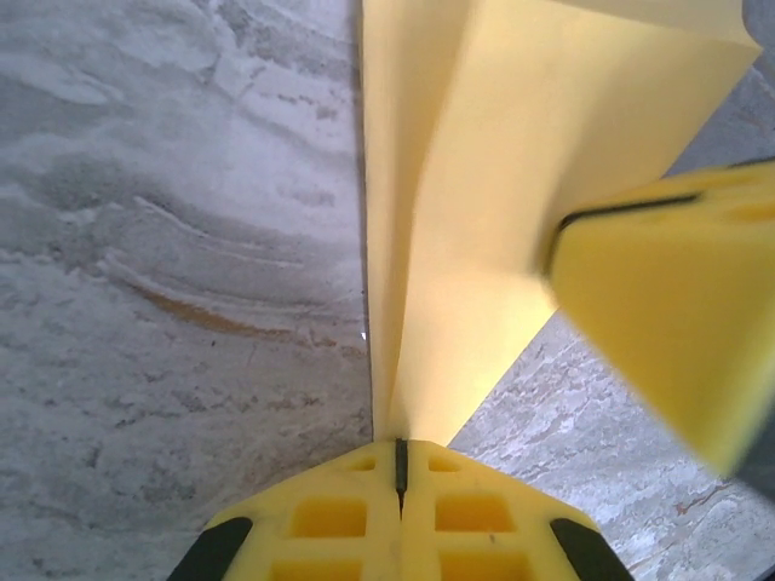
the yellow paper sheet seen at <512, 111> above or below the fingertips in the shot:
above
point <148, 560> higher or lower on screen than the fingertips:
lower
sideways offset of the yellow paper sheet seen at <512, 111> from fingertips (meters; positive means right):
0.019
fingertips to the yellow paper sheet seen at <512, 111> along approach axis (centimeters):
1.7
